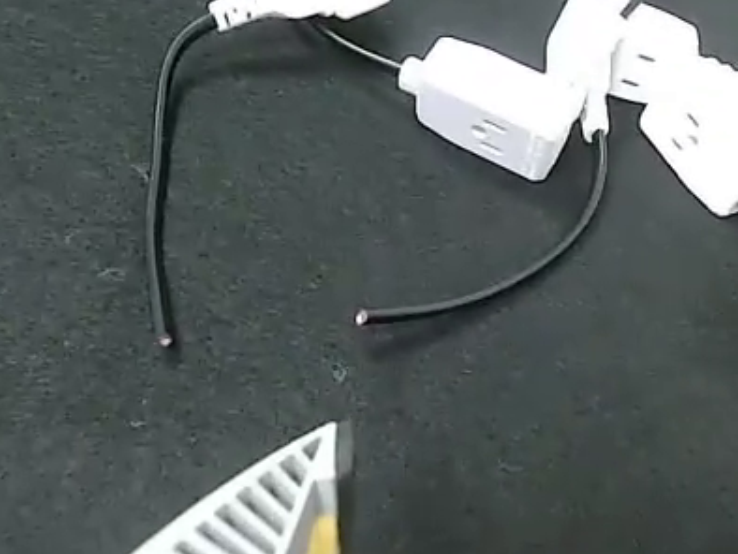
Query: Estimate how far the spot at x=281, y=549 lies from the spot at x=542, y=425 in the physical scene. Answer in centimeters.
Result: About 13.0 centimetres.
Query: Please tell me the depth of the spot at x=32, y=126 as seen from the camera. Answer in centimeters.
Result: About 24.7 centimetres.
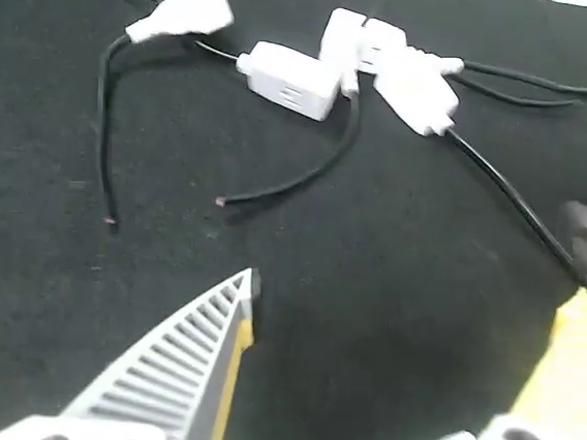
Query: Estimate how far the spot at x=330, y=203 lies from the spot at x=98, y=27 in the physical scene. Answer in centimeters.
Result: About 17.4 centimetres.
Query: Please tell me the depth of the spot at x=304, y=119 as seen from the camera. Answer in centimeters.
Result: About 27.1 centimetres.
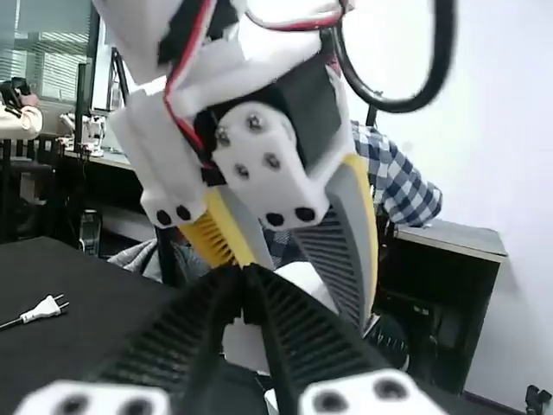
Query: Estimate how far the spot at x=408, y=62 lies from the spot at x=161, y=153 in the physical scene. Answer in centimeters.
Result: About 155.6 centimetres.
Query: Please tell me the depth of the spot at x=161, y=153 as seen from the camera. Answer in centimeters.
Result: About 11.8 centimetres.
